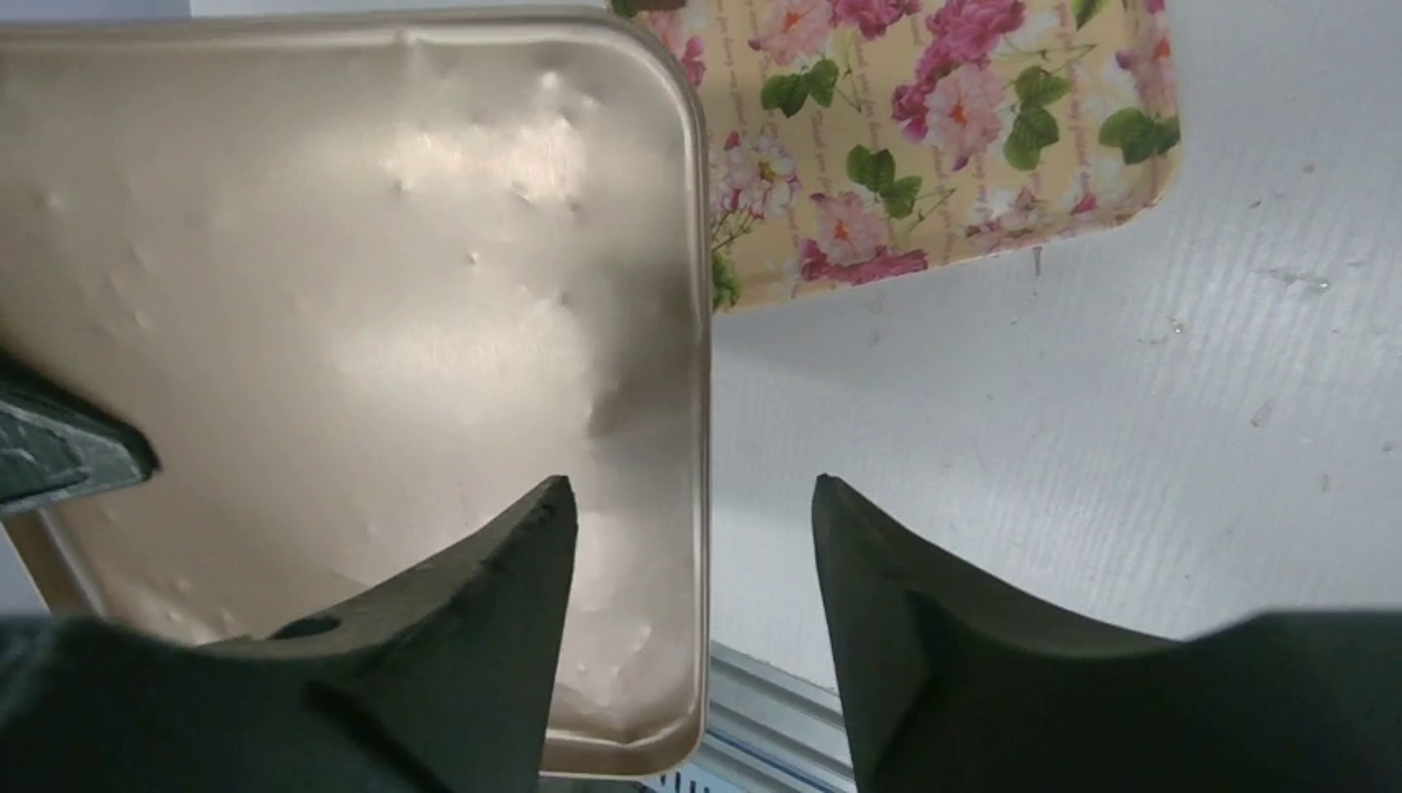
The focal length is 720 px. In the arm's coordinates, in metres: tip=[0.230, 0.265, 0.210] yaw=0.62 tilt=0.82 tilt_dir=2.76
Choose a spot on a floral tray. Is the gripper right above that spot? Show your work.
Floral tray: pixel (941, 132)
Spot straight below the gripper: (921, 362)
Error right in the picture ≈ 0.003 m
Error up in the picture ≈ 0.096 m
Picture right, in the arm's axes = (cos(yaw), sin(yaw)) = (cos(0.62), sin(0.62)) = (0.814, 0.581)
Picture up, in the arm's axes = (-sin(yaw), cos(yaw)) = (-0.581, 0.814)
Move = error right × picture right + error up × picture up = 0.003 × (0.814, 0.581) + 0.096 × (-0.581, 0.814) = (-0.053, 0.080) m
New position = tip + move = (0.230, 0.265) + (-0.053, 0.080) = (0.177, 0.345) m
Distance to move = √((-0.053)² + 0.080²) = 0.096 m
Lined up (within 0.02 m)? 0.096 ≥ 0.02, so no
